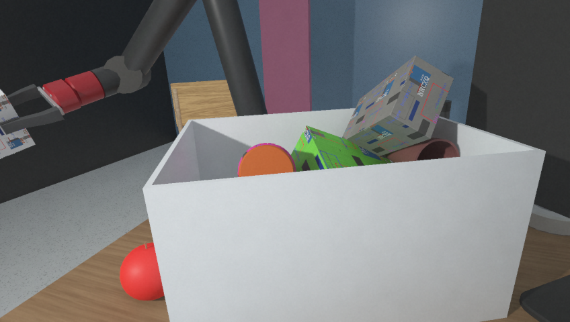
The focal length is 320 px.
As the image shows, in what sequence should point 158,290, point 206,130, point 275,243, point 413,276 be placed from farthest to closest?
1. point 206,130
2. point 158,290
3. point 413,276
4. point 275,243

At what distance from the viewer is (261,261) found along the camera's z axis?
33.0 centimetres

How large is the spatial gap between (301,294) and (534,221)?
0.494 metres

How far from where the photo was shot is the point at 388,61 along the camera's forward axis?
266.4 centimetres

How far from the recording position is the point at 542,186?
0.450 metres

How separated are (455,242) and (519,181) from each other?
92 millimetres

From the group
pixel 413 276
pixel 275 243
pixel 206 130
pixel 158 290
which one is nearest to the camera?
pixel 275 243

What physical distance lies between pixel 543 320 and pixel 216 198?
419 mm

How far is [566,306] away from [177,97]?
6.345ft

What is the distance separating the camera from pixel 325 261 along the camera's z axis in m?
0.341

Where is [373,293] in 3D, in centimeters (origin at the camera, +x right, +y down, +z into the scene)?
(9.9, 14.9, 36.4)

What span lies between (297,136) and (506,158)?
0.339 metres

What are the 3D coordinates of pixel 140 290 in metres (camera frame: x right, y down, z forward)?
(-0.191, 0.171, 0.429)

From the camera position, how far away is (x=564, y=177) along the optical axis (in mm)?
422

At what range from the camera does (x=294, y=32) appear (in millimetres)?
1831

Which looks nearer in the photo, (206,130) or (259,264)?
(259,264)

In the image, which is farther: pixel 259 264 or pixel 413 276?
pixel 413 276

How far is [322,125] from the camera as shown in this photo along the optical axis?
600 millimetres

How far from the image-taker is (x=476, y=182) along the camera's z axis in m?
0.335

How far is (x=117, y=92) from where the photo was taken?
0.704m

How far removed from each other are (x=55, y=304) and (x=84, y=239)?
1.715m

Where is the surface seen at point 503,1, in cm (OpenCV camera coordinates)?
(31.1, -22.7, 46.1)
